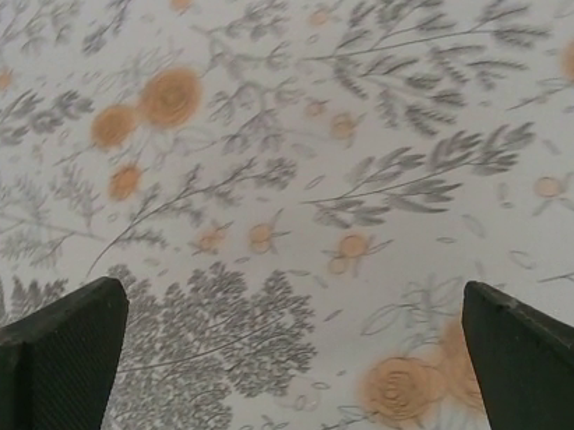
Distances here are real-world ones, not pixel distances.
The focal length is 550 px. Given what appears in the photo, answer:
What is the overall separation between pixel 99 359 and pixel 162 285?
0.17 m

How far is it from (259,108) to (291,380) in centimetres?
14.3

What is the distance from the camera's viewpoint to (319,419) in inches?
9.62

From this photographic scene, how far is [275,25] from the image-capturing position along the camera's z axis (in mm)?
308

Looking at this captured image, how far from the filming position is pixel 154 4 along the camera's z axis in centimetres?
34.4

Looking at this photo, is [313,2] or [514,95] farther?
[313,2]

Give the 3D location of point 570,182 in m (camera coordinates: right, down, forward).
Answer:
(0.123, -0.014, 0.235)

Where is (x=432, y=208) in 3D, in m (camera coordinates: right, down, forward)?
(0.067, -0.003, 0.252)

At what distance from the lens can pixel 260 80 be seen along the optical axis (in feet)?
0.99

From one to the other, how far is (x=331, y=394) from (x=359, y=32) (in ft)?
0.60

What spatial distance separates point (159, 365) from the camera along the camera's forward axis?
27.7 centimetres

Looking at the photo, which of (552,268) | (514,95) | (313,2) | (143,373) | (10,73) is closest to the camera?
(552,268)

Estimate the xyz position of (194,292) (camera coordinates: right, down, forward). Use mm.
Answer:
(-47, 40, 282)

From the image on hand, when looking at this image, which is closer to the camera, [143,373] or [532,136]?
[532,136]

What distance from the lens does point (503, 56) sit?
260mm

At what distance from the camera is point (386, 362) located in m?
0.24

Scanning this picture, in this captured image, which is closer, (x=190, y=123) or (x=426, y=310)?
(x=426, y=310)

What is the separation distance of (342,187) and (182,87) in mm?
118

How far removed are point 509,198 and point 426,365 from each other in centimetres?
8.2

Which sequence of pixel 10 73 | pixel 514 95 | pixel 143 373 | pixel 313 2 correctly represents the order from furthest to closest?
pixel 10 73 → pixel 313 2 → pixel 143 373 → pixel 514 95

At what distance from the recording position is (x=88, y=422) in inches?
4.37

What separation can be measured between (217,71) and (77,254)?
0.13 meters

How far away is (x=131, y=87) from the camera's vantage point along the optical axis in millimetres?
332
